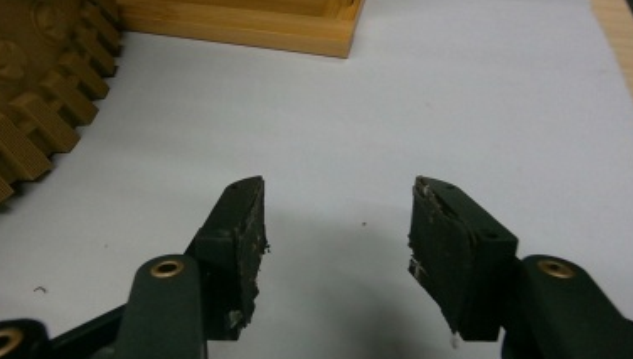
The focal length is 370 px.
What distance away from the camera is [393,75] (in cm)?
18.8

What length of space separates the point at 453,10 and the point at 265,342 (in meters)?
0.21

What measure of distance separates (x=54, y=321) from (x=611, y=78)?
10.32 inches

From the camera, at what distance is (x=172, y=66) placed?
196 millimetres

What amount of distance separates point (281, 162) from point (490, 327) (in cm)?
10.3

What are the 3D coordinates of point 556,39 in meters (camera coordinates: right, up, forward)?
(0.132, 0.077, 0.203)

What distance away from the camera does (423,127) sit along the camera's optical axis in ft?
0.55

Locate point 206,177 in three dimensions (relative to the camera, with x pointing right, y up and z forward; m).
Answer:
(-0.046, 0.001, 0.152)

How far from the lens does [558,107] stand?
17.3 cm

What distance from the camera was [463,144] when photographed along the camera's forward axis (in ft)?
0.53

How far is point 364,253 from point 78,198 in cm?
11.8

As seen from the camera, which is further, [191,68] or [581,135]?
[191,68]

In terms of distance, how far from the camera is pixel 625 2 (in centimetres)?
22.3

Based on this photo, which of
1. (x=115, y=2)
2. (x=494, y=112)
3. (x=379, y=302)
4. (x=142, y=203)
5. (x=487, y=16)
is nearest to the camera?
(x=379, y=302)

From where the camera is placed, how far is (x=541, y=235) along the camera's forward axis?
5.32 inches

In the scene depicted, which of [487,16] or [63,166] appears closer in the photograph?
[63,166]

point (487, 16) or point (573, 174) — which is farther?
point (487, 16)

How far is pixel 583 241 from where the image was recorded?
134 millimetres

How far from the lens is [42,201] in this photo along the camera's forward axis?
0.15 metres

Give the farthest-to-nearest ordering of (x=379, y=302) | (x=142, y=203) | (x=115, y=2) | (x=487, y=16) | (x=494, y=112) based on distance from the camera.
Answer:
(x=487, y=16) > (x=115, y=2) > (x=494, y=112) > (x=142, y=203) > (x=379, y=302)

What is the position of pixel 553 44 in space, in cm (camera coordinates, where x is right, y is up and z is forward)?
(12.8, 7.3, 20.0)

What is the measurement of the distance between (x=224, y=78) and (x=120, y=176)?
72mm

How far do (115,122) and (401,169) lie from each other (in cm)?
13.5
